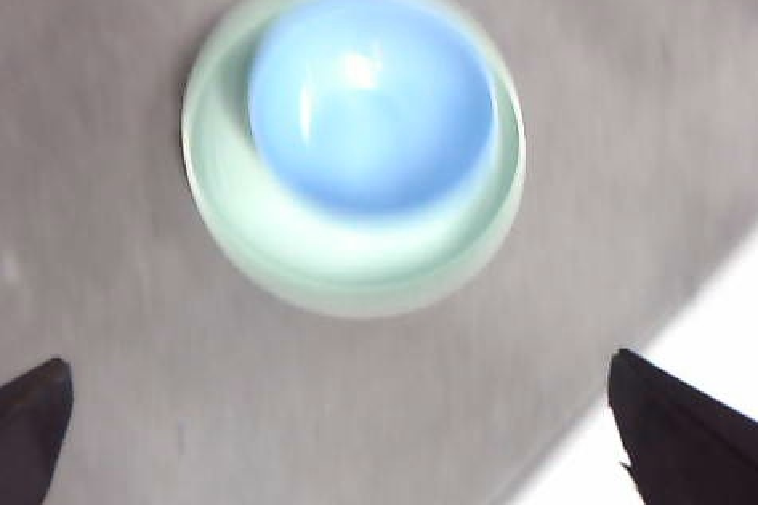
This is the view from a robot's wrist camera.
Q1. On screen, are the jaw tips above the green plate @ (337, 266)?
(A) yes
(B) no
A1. B

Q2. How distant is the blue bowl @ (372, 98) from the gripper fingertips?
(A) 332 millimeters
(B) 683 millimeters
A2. A

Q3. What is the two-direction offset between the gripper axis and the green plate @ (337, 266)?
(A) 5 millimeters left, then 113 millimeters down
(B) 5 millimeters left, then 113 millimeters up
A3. A

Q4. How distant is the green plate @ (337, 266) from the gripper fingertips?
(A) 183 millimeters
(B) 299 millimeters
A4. B

